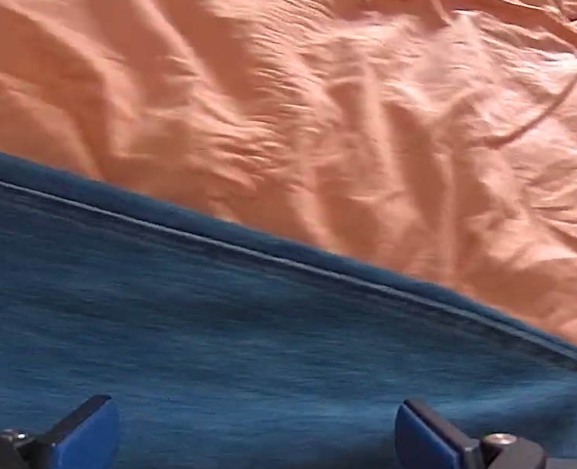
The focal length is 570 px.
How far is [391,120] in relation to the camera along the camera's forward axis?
0.414 meters

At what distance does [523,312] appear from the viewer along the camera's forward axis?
33.3 centimetres

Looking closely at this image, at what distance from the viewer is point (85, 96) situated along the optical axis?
375 millimetres

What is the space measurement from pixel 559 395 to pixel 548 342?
0.034 meters

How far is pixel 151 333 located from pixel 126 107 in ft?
0.562

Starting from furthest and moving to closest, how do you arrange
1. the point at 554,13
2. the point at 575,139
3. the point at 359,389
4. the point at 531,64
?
the point at 554,13, the point at 531,64, the point at 575,139, the point at 359,389

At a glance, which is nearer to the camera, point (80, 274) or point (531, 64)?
point (80, 274)

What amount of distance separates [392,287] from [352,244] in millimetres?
39

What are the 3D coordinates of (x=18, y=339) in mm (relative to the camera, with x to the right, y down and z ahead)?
(-137, 53, 266)

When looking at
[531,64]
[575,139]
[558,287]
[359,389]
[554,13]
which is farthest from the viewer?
[554,13]

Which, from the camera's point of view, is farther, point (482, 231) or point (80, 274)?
point (482, 231)

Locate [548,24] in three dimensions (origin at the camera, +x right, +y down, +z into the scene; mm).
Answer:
(299, -244, 582)

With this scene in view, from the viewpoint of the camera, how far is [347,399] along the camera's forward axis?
27.4 centimetres

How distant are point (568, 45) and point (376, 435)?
1.677 feet

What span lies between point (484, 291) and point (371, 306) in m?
0.079

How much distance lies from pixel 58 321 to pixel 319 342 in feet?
0.447

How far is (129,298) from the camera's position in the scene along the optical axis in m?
0.290

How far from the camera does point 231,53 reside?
43.3 cm

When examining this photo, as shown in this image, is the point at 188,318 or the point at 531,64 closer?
the point at 188,318

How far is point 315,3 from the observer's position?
0.513 metres

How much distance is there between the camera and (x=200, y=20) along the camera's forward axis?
45.7 cm

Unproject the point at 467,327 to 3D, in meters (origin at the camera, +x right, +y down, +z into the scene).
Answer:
(0.103, 0.052, 0.315)

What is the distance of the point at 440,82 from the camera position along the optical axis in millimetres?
447
